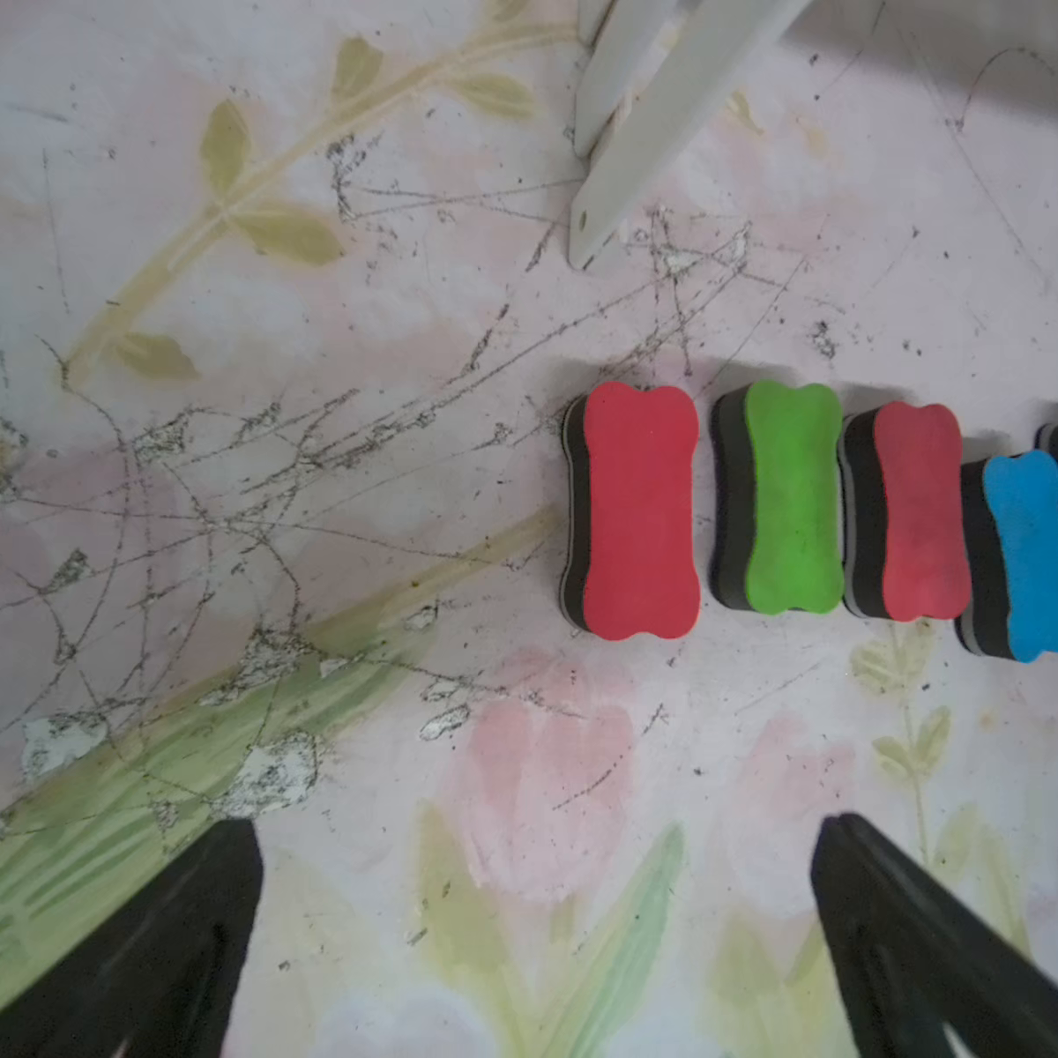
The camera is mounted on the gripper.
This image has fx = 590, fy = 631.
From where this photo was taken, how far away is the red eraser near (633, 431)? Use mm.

177 millimeters

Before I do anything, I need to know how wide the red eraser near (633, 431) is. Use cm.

3.6 centimeters

